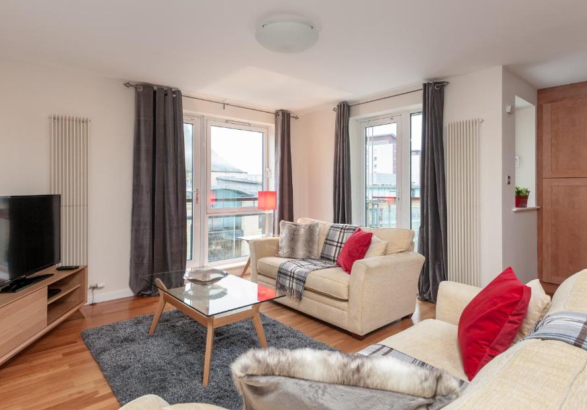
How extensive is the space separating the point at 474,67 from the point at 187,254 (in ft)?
12.9

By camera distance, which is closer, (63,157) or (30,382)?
(30,382)

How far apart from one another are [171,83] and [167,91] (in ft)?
0.41

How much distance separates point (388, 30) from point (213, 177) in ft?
10.3

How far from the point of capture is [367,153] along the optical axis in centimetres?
499

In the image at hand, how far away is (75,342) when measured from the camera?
2.90 metres

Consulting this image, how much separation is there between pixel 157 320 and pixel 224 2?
2.44 meters

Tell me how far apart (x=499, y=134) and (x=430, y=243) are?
4.35 feet

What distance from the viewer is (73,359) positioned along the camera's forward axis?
8.57 feet

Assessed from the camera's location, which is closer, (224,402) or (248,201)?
(224,402)

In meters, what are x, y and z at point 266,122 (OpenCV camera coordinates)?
(-0.41, -1.29, 5.42)

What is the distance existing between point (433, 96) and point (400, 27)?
1399 mm

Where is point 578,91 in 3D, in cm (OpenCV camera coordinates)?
(325, -130, 385)

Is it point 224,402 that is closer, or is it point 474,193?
point 224,402

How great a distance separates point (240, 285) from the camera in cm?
293

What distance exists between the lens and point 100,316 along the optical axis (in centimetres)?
345

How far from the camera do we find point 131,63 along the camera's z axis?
345 cm

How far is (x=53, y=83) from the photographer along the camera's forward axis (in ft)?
11.8

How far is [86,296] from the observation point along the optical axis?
339cm

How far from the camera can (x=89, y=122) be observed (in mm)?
3809

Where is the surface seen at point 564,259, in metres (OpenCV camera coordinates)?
(3.17, 0.64, 3.98)

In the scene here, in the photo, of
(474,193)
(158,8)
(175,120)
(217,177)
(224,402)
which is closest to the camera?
(224,402)

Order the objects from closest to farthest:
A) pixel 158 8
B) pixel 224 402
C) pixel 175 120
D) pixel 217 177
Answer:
pixel 224 402, pixel 158 8, pixel 175 120, pixel 217 177
